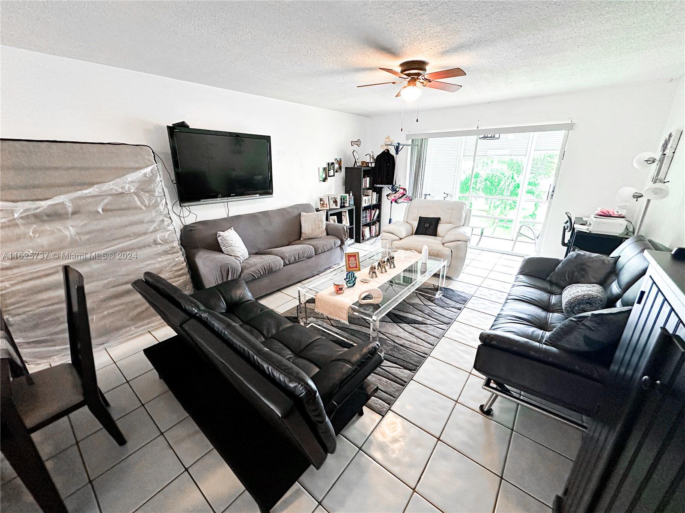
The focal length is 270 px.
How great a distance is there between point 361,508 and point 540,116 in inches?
196

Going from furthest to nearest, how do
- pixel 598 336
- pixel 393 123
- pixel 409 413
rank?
pixel 393 123, pixel 409 413, pixel 598 336

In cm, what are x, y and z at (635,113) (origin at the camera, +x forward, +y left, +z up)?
(329, -358, 176)

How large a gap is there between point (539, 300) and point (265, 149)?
351 cm

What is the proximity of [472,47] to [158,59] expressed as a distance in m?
2.55

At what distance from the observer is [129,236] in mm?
2467

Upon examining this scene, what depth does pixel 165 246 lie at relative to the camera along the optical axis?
8.82 ft

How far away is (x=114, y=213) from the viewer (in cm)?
238

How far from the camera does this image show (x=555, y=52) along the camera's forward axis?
217 cm

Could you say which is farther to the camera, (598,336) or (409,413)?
(409,413)

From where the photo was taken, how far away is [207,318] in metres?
1.32

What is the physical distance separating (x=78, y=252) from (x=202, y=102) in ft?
6.64

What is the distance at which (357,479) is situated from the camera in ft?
4.51

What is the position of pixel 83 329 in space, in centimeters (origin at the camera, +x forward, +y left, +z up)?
(125, 121, -34)

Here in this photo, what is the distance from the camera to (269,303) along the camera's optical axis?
3.06 meters

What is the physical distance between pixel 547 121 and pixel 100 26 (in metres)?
4.99

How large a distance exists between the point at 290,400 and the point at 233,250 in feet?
8.18

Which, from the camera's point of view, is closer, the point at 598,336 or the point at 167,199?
the point at 598,336

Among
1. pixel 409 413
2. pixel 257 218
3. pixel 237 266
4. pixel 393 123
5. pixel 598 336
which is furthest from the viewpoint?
pixel 393 123

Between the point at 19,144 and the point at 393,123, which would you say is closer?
the point at 19,144

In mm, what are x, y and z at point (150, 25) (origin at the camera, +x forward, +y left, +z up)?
(1689, 1209, 1456)

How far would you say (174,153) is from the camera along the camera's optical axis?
110 inches

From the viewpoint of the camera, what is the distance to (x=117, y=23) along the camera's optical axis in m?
1.66
